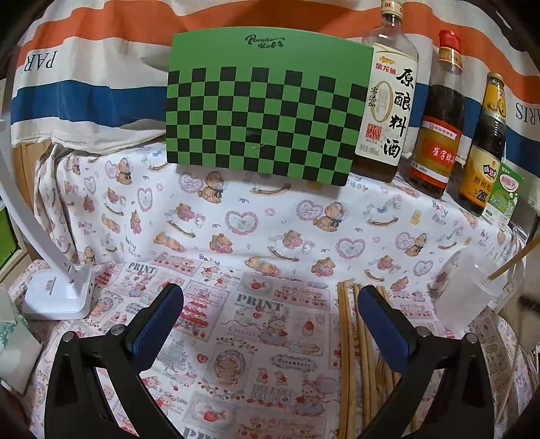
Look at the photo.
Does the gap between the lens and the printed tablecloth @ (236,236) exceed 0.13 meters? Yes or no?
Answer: Yes
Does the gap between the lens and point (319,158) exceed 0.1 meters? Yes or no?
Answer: Yes
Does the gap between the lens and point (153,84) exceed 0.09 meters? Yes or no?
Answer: Yes
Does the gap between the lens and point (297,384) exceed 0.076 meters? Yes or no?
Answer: Yes
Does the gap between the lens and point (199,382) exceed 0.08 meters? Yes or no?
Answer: Yes
